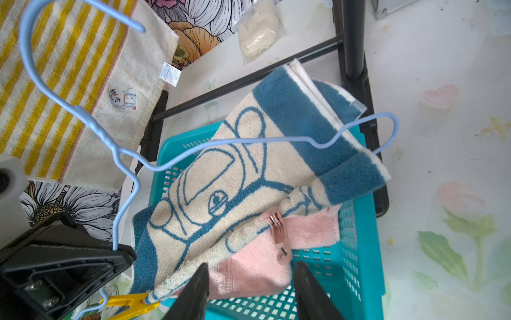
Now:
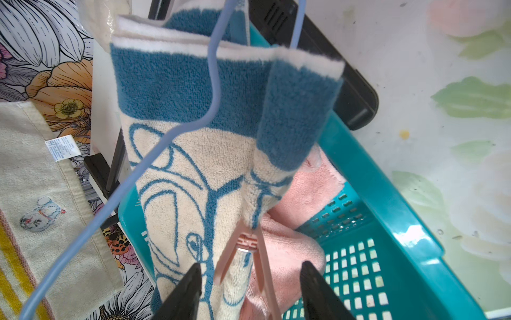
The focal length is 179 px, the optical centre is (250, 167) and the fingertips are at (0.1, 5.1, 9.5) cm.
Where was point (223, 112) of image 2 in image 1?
[308, 147]
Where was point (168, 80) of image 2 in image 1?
[298, 109]
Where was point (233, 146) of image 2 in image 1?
[297, 167]
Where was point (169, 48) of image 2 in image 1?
[312, 98]
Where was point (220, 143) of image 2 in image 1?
[291, 160]
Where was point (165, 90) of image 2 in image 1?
[291, 111]
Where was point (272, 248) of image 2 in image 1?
[265, 243]
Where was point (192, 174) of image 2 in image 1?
[258, 159]
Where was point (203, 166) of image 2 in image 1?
[270, 161]
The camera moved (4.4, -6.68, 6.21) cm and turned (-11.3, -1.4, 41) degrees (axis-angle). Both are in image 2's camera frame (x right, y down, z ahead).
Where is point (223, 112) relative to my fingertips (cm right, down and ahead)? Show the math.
In image 1: (308, 147)
Lens distortion: small
Corrected for the turn = (308, 147) rotated by (11.3, 1.4, -41) degrees = (274, 75)
Disparity in x = 274 - 223 = 51 px
Pixels from centre = 274 - 250 = 24 px
Depth = (focal length × move right - pixels from centre × move ahead) / disparity = (179 × 4.4 - 24 × 6.21) / 51 = (787.6 - 149.04) / 51 = 638.56 / 51 = 12.5 cm
Right of the camera ≈ -1.9 cm
Down from the camera ≈ -3.5 cm
Offset = (right, down, depth) - fingertips = (-1.9, -3.5, 12.5) - (0.1, 5.1, 9.5) = (-2.0, -8.6, 3.0) cm
Between the fingers? no
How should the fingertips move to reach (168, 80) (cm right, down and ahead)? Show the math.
In image 1: (298, 109)
Lens distortion: small
Corrected for the turn = (298, 109) rotated by (11.3, 1.4, -41) degrees = (239, 48)
Disparity in x = 239 - 168 = 71 px
Pixels from centre = 239 - 250 = -11 px
Depth = (focal length × move right - pixels from centre × move ahead) / disparity = (179 × 4.4 - (-11) × 6.21) / 71 = (787.6 - (-68.31)) / 71 = 855.91 / 71 = 12.1 cm
Right of the camera ≈ -5.6 cm
Down from the camera ≈ -5.5 cm
Offset = (right, down, depth) - fingertips = (-5.6, -5.5, 12.1) - (0.1, 5.1, 9.5) = (-5.7, -10.6, 2.6) cm
Between the fingers? no
